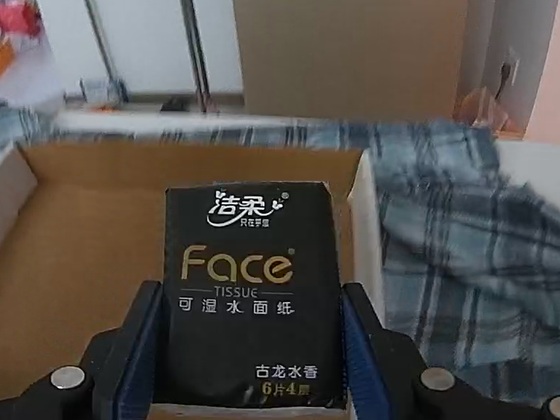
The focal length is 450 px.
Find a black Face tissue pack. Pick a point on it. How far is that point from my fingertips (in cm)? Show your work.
Where the fingertips would meet: at (250, 301), depth ≈ 12.9 cm
Black Face tissue pack: at (249, 281), depth ≈ 11.1 cm
Ahead = object depth - fingertip depth = 11.1 - 12.9 = -1.8 cm
Right of the fingertips ≈ 0.0 cm
Down from the fingertips ≈ -1.0 cm
Straight-line distance = √(ahead² + right² + down²) = √((-1.8)² + 0.0² + (-1.0)²) = 2.1 cm
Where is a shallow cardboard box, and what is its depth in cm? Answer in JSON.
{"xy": [55, 255], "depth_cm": 26.4}
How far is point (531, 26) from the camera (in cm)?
98.0
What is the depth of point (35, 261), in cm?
26.0
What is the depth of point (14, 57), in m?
2.430
